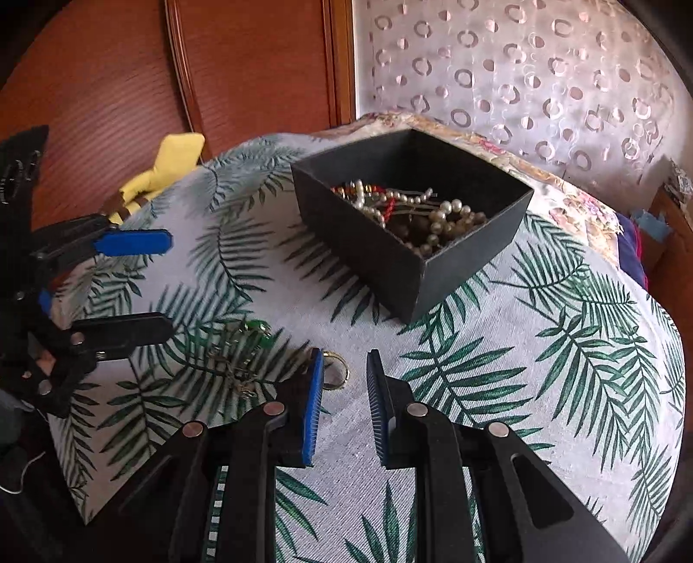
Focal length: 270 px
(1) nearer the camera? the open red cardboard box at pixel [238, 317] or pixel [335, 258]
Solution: Not in view.
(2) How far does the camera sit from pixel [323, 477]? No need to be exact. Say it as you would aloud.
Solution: Eleven centimetres.
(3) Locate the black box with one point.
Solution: [368, 242]
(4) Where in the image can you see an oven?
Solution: No oven visible.
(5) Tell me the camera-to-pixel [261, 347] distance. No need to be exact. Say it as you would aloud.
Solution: Fifteen centimetres.
